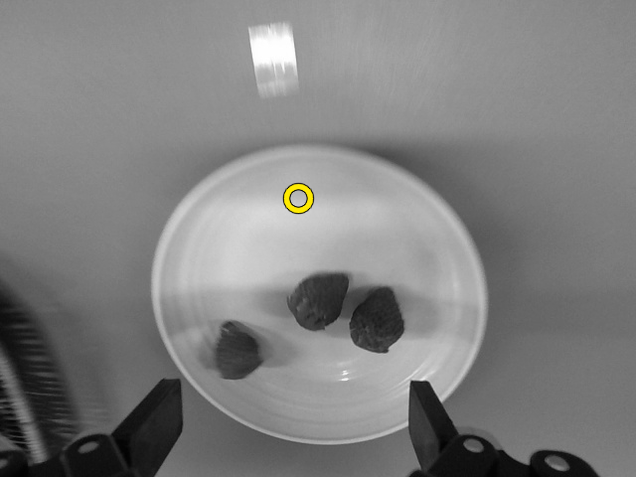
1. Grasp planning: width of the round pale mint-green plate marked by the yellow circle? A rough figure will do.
20 cm
